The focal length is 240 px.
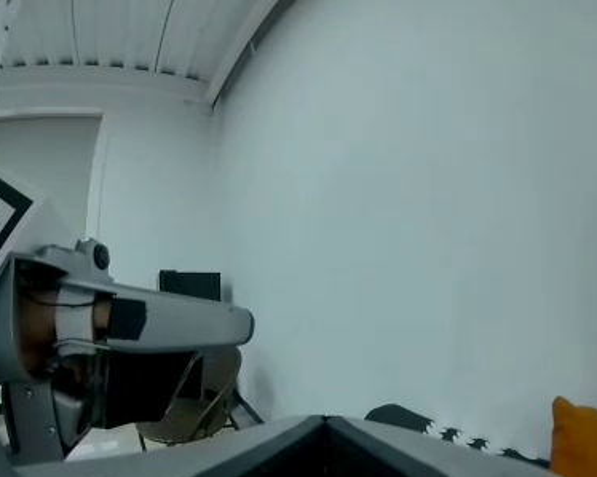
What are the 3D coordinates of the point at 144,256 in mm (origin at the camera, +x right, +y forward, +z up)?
(-1227, 1801, -92)

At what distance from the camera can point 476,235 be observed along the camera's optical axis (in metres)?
0.418

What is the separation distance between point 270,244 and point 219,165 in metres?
1.360

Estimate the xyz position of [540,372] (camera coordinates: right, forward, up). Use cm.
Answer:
(42.9, 25.7, -21.3)

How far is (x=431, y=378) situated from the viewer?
0.436 meters

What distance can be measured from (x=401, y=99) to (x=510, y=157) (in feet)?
1.148

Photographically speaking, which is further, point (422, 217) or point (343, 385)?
point (343, 385)

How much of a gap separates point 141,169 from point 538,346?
252.9cm

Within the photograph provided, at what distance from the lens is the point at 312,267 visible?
886mm

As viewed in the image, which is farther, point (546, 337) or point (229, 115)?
point (229, 115)

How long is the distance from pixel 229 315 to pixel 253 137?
158.4 cm

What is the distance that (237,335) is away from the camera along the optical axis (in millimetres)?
129

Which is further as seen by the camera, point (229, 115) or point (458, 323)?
point (229, 115)

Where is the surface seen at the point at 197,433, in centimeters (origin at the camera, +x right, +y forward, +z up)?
(-40.3, 68.1, -68.9)

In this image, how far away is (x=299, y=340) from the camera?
0.911 metres

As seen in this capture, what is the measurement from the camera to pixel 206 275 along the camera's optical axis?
60.83 inches

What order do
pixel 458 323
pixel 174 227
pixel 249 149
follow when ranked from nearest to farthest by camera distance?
pixel 458 323, pixel 249 149, pixel 174 227

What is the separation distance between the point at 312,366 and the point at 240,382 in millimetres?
1007

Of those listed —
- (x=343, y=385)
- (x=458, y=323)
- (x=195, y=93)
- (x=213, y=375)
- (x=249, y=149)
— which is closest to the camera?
(x=458, y=323)

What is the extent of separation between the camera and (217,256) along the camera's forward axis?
202.9cm

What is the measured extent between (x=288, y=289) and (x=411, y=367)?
2.042 feet

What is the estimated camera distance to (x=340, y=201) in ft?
2.583

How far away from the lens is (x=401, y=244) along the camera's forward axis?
0.574 metres
